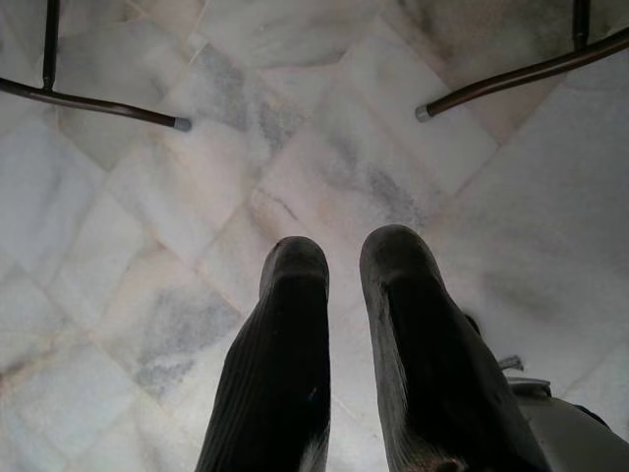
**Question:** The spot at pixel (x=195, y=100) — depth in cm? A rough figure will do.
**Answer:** 77 cm

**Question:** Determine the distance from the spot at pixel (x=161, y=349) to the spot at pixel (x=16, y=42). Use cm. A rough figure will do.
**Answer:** 78 cm

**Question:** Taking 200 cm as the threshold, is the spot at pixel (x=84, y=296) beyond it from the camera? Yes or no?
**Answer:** no

